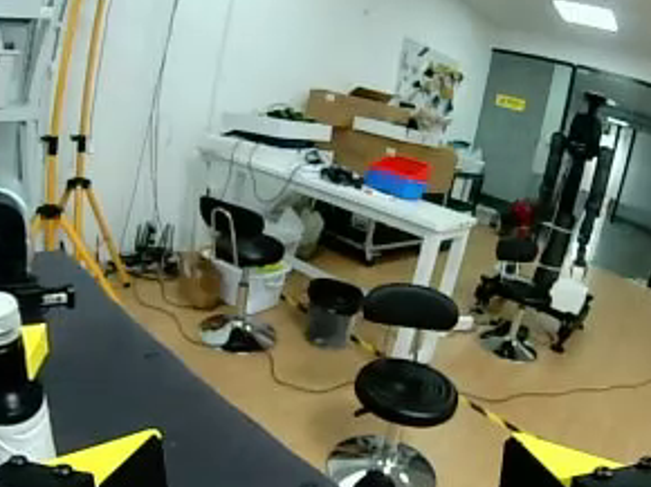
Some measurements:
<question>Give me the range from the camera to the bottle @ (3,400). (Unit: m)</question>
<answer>0.253m</answer>
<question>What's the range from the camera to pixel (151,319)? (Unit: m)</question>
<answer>2.098m</answer>
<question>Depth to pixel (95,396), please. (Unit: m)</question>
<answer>0.474m</answer>
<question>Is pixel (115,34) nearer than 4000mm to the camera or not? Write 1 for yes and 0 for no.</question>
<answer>1</answer>
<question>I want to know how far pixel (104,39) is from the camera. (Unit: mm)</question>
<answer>1996mm</answer>
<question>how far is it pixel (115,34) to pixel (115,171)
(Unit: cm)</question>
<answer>71.6cm</answer>
